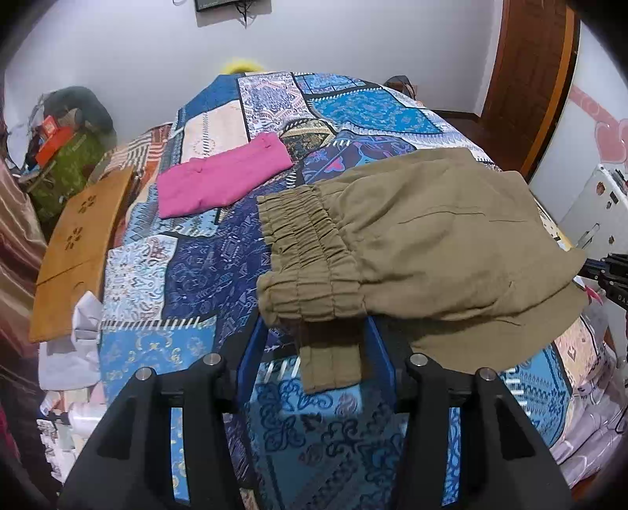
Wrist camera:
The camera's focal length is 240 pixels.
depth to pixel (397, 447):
102 millimeters
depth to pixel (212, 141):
485 millimeters
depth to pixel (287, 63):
1119 millimeters
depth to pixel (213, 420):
49 millimeters
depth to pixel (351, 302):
108 millimeters
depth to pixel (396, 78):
1251 millimeters
